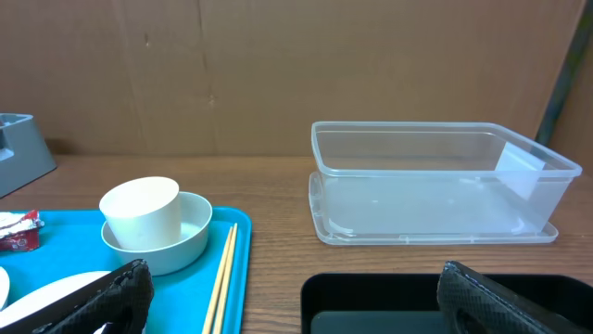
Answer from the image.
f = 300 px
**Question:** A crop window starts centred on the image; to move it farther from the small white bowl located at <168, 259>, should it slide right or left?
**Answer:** Right.

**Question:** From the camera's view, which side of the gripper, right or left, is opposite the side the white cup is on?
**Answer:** Right.

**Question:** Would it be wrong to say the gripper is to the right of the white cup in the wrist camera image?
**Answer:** No.

